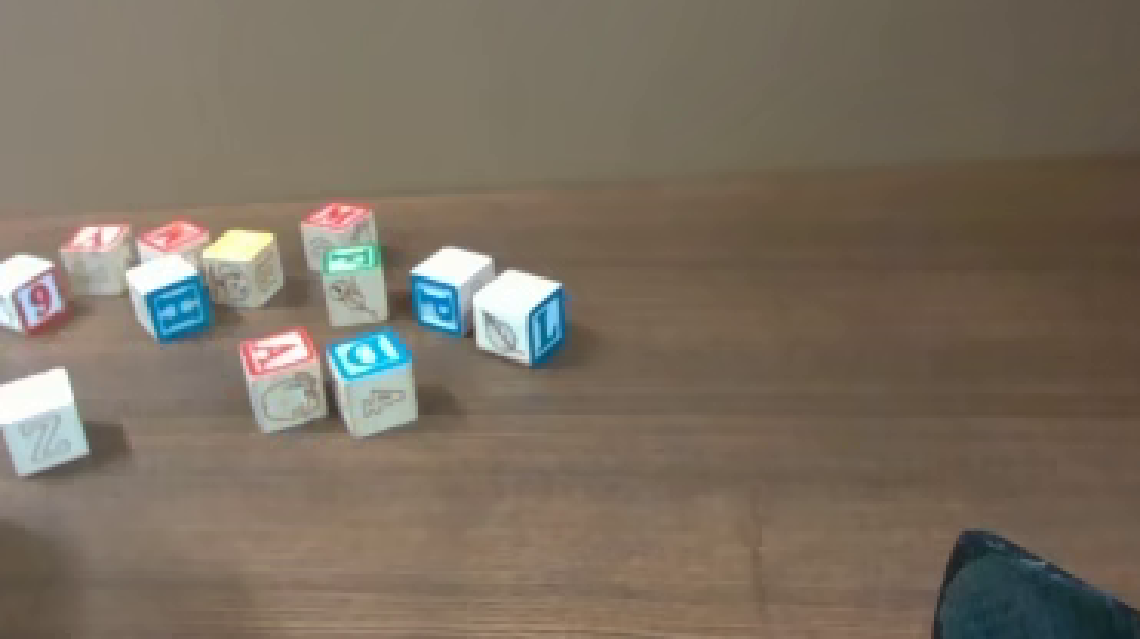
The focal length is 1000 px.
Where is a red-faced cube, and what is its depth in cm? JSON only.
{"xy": [19, 287], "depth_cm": 52.1}
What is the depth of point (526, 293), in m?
0.457
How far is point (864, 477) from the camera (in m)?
0.371
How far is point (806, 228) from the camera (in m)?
0.552
